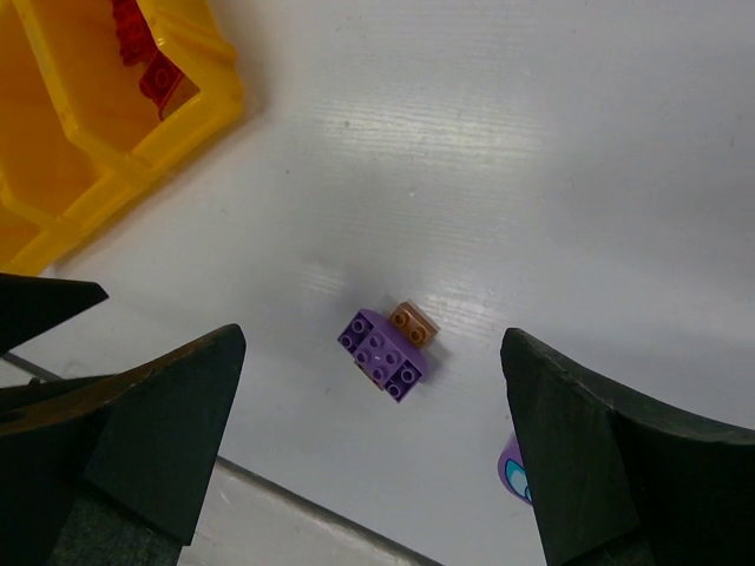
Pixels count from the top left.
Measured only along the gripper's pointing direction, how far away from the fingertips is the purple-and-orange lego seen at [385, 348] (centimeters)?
8.7

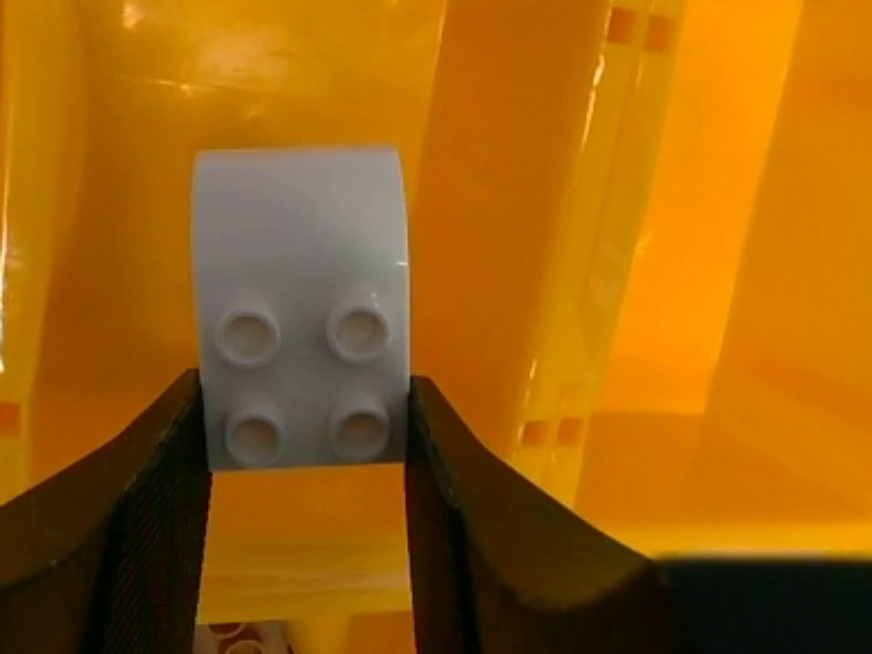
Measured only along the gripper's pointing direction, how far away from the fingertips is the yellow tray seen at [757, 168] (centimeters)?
12.9

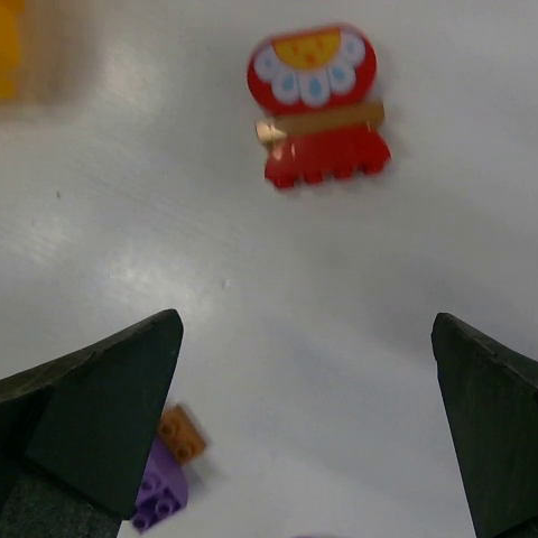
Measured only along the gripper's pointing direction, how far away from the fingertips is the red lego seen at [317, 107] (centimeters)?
11.4

